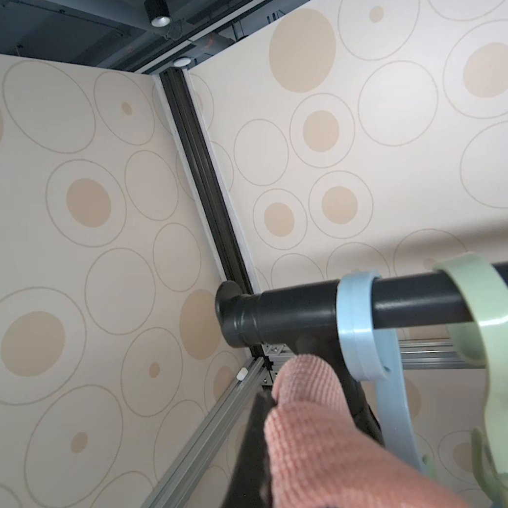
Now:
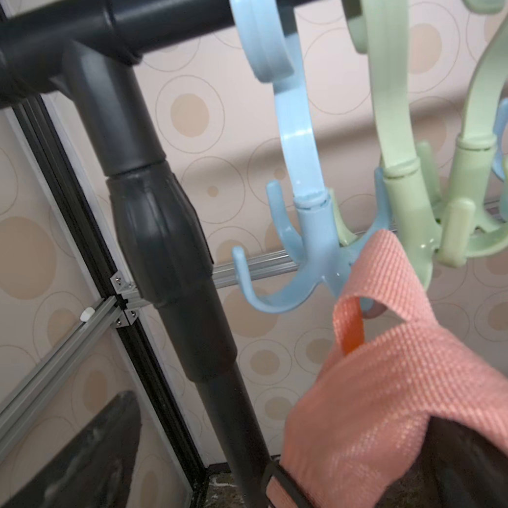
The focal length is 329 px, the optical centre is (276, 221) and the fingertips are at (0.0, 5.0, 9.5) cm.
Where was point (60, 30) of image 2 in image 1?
[298, 317]
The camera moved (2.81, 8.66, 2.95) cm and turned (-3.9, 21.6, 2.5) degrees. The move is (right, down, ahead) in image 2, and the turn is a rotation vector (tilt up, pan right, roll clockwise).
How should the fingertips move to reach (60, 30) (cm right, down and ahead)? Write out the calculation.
In image 1: (298, 317)
Lens distortion: small
Corrected for the turn = (298, 317) rotated by (3.9, -21.6, -2.5) degrees = (175, 298)
Disparity in y = 298 − 30 = 268 px
Pixels from centre = 298 − 221 = 77 px
Depth = (focal length × move down − pixels from centre × move ahead) / disparity = (329 × 8.66 − 77 × 2.95) / 268 = (2849.14 − 227.15) / 268 = 2621.99 / 268 = 9.8 cm
Right of the camera ≈ -6.4 cm
Down from the camera ≈ -5.3 cm
Offset = (right, down, depth) − fingertips = (-6.4, -5.3, 9.8) − (0.0, 5.0, 9.5) = (-6.4, -10.3, 0.3) cm
Between the fingers? no
